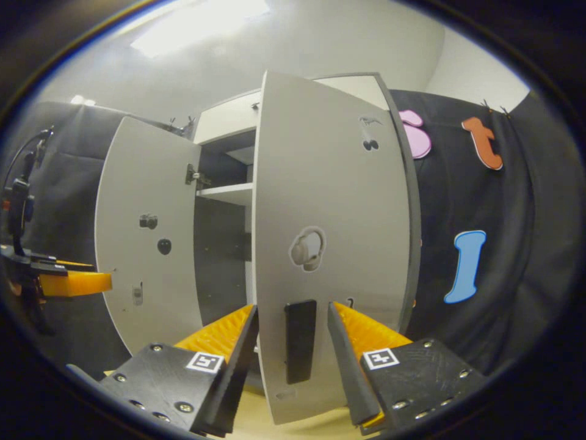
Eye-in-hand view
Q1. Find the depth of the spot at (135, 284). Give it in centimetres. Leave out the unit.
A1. 27.8

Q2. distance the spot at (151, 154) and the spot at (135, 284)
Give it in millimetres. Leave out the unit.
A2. 309

